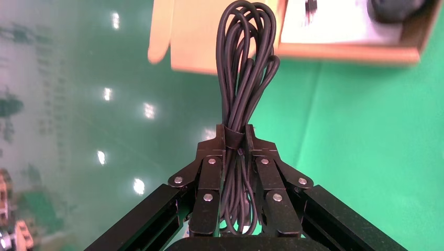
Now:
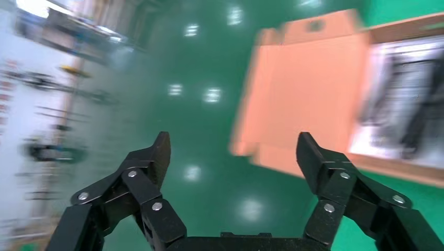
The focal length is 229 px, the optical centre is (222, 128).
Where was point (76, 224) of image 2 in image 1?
on the gripper
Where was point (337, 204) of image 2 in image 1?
on the gripper
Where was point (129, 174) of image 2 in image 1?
on the gripper
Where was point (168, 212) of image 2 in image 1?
on the gripper
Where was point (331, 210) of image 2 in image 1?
on the gripper
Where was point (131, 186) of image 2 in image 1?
on the gripper
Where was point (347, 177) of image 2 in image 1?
on the gripper
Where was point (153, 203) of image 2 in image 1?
on the gripper
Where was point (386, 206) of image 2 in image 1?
on the gripper
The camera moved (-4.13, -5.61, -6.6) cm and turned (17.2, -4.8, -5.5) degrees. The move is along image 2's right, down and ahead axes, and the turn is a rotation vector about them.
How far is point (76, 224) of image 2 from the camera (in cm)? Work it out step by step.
Match in image 1: it moves with the camera, so can't triangulate
Depth by eye ~ 8.2 cm
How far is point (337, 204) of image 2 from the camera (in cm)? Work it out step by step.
Match in image 1: it moves with the camera, so can't triangulate
Depth by eye ~ 9.1 cm
